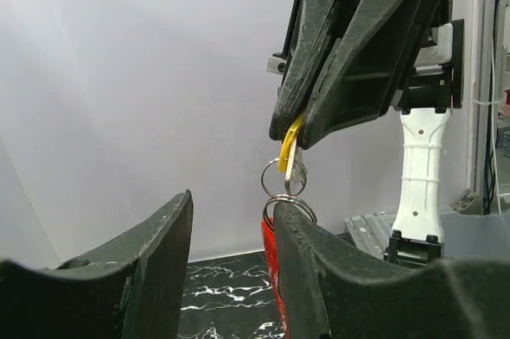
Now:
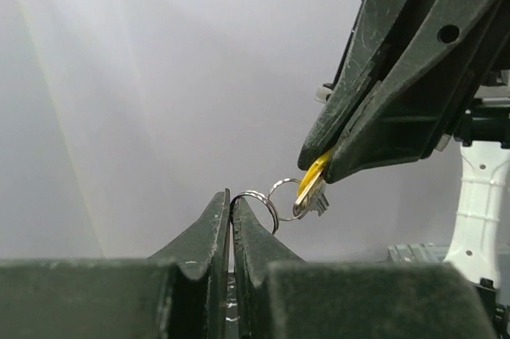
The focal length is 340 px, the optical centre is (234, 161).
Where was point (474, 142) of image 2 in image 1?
[411, 110]
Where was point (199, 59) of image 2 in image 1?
[142, 47]
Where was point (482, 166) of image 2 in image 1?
[421, 132]
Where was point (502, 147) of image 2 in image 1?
[436, 112]
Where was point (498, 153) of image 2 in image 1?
[433, 118]
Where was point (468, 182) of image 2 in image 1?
[410, 147]
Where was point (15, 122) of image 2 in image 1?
out of view
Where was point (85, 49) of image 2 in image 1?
[16, 43]
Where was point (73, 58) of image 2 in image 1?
[4, 53]
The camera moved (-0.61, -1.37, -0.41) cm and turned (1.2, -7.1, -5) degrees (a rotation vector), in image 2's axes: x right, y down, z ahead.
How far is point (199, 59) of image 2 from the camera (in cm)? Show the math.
Match in image 1: (142, 47)
Lens distortion: small
With the camera's turn undone = (142, 47) rotated by (-1.2, 7.1, 5) degrees = (196, 52)
Parallax in y = 52 - 59 = -7 px, too small to triangulate
Depth by eye ≈ 68.6 cm
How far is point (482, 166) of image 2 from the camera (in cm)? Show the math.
Match in image 1: (421, 132)
Lens distortion: small
With the camera's turn undone = (421, 132) rotated by (-1.2, 7.1, 5) degrees = (482, 157)
Parallax in y = 157 - 166 = -9 px, too small to triangulate
Depth by eye ≈ 45.7 cm
